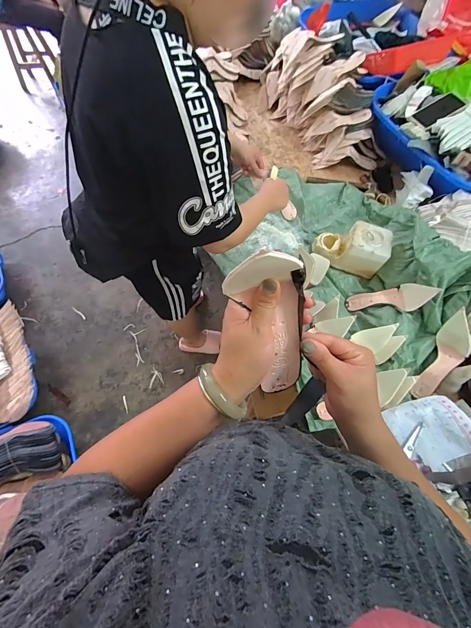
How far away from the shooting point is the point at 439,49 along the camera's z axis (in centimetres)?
114.1

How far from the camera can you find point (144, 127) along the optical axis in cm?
49.2

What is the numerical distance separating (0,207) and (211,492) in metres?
2.532

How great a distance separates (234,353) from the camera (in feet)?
0.987

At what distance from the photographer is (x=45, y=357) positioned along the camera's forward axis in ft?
5.195

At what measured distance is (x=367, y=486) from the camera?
0.265 metres

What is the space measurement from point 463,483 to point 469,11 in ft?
5.599

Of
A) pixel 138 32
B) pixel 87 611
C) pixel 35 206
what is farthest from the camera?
pixel 35 206

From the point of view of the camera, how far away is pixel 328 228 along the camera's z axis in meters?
1.028

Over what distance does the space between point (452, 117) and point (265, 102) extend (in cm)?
74.4

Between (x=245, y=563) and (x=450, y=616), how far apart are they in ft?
0.428

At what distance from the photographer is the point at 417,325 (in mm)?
829

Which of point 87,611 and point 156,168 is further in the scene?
point 156,168

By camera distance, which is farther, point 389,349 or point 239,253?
point 239,253

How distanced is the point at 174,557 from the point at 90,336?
63.94 inches

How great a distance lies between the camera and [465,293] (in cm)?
78.4

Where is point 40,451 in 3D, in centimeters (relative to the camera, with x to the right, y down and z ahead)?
(-76.0, 53.5, 119.8)

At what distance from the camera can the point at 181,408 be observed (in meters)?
0.322

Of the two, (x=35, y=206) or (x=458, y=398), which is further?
(x=35, y=206)

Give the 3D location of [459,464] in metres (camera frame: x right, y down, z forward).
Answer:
(0.502, 0.338, 0.689)

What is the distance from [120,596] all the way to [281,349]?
9.42 inches

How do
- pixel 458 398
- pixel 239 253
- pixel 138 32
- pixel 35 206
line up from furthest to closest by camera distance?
pixel 35 206
pixel 239 253
pixel 458 398
pixel 138 32

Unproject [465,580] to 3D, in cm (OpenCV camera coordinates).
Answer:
(15.6, 18.1, 20.9)
